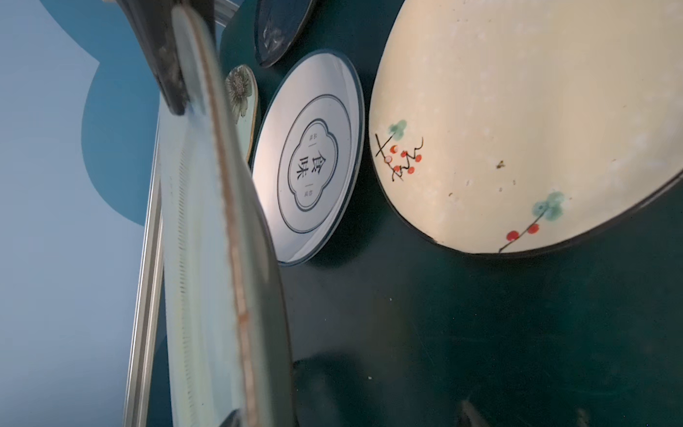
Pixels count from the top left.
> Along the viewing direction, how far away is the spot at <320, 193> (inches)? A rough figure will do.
roughly 13 in
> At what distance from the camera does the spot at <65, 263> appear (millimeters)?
roughly 494 mm
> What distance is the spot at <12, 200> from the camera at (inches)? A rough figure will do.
roughly 18 in
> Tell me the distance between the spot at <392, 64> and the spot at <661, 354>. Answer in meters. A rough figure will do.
roughly 0.22 m
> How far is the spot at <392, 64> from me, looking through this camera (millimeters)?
roughly 257 mm
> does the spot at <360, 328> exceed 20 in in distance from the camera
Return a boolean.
false
